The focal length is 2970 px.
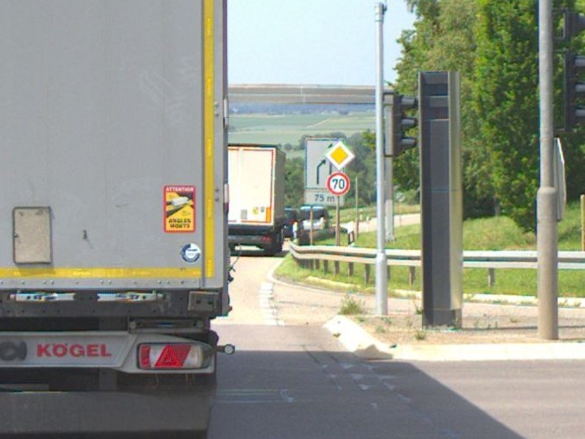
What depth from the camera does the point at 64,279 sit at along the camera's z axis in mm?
15371

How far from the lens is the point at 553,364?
31.1 meters

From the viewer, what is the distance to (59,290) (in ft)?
50.4

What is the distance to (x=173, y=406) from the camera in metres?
15.5

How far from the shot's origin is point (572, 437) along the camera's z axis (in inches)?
835

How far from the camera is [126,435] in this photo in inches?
709

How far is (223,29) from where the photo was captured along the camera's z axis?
15.0 metres
